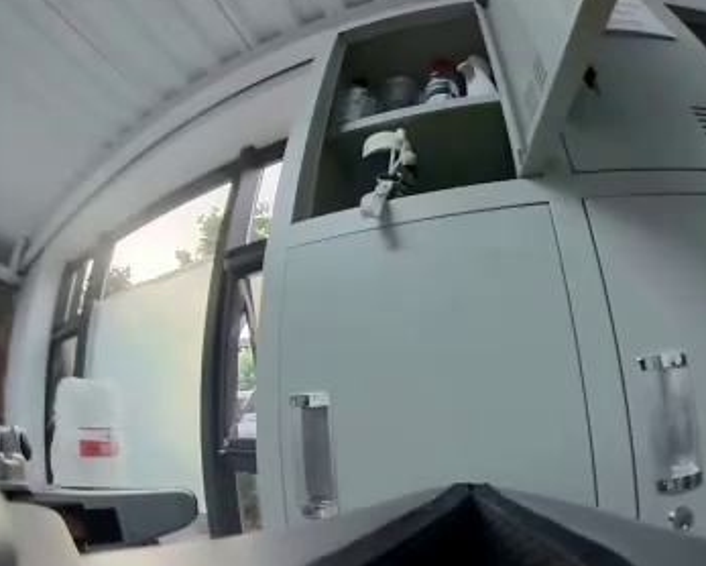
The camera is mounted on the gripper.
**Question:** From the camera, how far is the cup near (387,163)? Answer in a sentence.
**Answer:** The distance between the lens and the cup near (387,163) is 38.2 cm.

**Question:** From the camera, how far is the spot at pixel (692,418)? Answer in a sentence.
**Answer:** The distance between the lens and the spot at pixel (692,418) is 11.2 cm.

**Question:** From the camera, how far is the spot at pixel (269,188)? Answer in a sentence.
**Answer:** The distance between the lens and the spot at pixel (269,188) is 172.7 cm.

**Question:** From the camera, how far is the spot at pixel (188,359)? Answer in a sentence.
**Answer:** The distance between the lens and the spot at pixel (188,359) is 145.8 cm.

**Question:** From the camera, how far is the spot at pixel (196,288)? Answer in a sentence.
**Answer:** The distance between the lens and the spot at pixel (196,288) is 161.6 cm.

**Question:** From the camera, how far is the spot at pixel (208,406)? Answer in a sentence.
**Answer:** The distance between the lens and the spot at pixel (208,406) is 123.8 cm.

